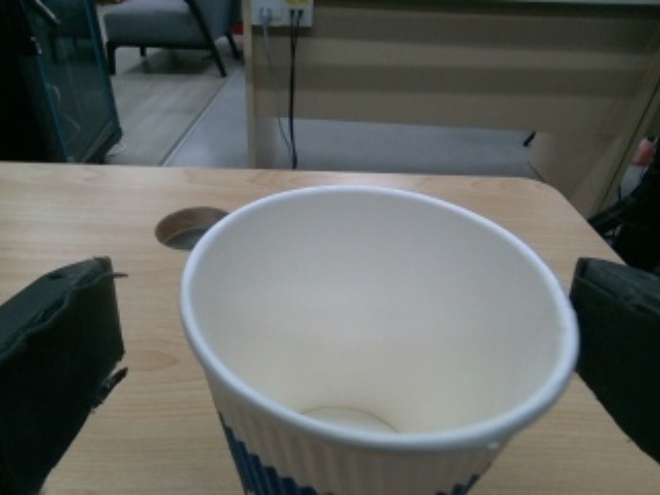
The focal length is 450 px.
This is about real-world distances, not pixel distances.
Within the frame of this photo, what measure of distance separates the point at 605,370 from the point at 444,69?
139.0 centimetres

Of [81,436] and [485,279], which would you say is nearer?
[485,279]

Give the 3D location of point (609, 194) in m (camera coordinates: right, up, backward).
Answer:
(0.922, 0.174, -1.536)

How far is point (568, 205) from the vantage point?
322mm

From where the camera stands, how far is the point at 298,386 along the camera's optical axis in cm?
15.1

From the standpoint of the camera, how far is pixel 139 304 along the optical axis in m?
0.214

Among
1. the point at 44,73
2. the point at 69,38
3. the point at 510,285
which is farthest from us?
the point at 69,38

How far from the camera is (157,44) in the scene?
290.0 centimetres

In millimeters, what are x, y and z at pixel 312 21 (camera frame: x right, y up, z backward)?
(-50, 632, -1249)

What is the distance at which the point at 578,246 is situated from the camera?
0.280 m

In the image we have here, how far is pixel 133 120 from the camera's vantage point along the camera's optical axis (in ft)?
7.373

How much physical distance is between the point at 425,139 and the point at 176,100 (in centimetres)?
143.4

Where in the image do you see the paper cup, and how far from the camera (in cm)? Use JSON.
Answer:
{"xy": [380, 341], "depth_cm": 14.4}

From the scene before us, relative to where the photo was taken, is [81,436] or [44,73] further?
[44,73]

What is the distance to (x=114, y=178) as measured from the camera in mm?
319

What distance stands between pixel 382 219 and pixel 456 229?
0.020m

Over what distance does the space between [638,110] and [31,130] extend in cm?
179.2

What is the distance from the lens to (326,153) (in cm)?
202.3
